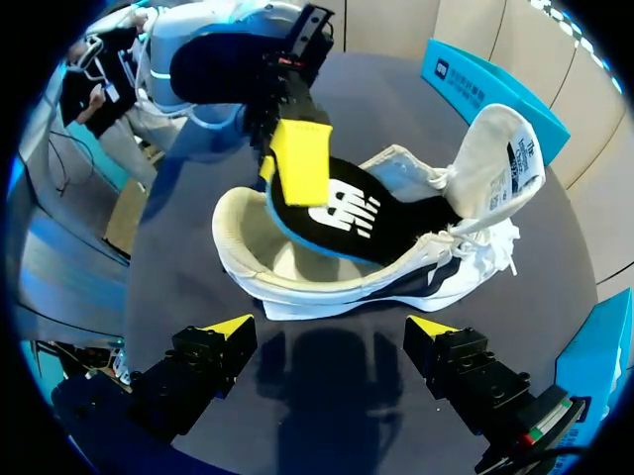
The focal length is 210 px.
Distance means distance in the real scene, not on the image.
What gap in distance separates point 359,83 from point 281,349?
0.530 meters

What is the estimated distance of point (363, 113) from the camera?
319 millimetres

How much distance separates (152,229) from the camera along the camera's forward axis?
0.229m

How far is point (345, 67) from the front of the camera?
43.4 centimetres

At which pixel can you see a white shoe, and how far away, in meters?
[327,287], 0.113 meters

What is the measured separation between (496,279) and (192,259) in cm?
37.4

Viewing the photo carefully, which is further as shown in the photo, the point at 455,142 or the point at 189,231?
the point at 455,142

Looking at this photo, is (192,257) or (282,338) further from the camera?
(192,257)

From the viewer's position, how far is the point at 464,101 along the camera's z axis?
313mm

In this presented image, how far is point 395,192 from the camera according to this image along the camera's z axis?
0.445 feet

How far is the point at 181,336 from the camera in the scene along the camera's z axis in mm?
66

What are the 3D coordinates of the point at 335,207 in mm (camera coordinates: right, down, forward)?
(2, -19, 109)

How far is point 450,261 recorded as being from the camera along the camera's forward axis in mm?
134

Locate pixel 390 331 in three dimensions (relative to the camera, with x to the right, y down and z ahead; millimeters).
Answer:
(57, 84, 181)

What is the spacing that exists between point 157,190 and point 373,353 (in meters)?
0.403

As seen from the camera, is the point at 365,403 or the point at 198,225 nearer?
the point at 365,403

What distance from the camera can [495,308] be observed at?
0.183 metres

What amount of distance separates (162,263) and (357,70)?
2.034 feet
